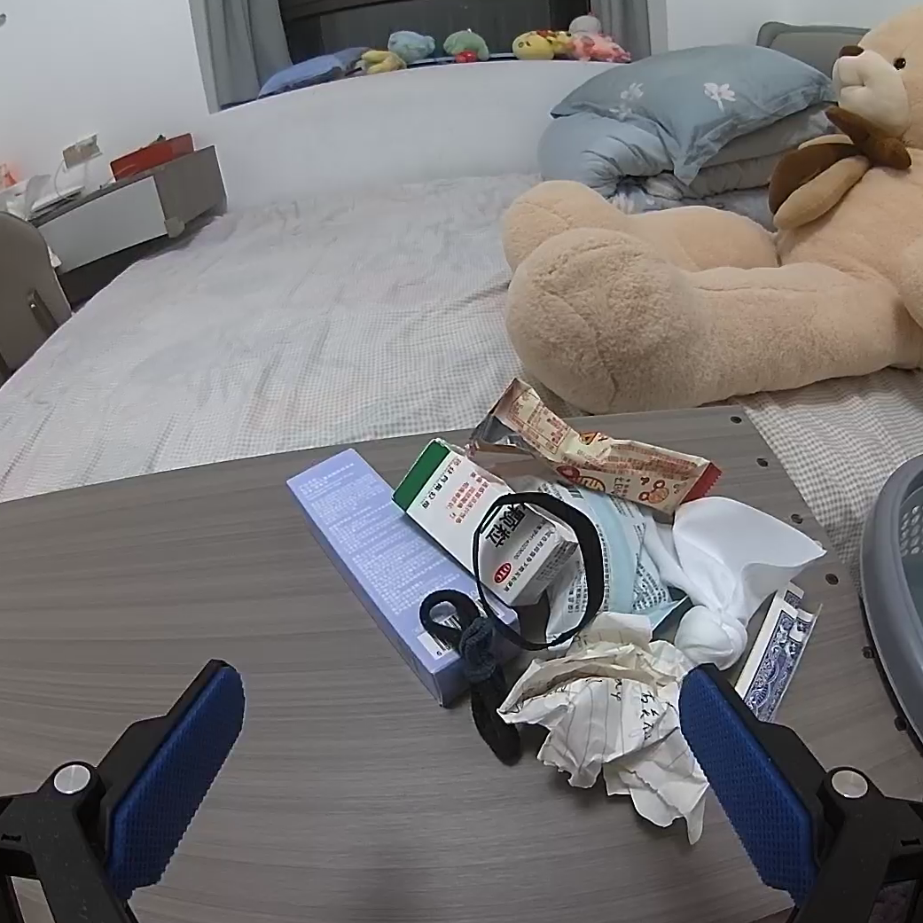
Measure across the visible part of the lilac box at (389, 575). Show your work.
Real size ~ 4.3 cm
Edges: (359, 598), (434, 543)
Size in pixels = sqrt((434 - 359)**2 + (598 - 543)**2) = 93 px
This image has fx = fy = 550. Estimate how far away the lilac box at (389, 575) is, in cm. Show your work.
Depth = focal length * real size / size in pixels = 550 * 4.3 / 93 = 25.4 cm
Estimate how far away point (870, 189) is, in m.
0.52
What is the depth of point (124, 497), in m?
0.35
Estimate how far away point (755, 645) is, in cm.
21.0
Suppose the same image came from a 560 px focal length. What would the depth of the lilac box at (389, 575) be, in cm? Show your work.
Depth = focal length * real size / size in pixels = 560 * 4.3 / 93 = 25.9 cm
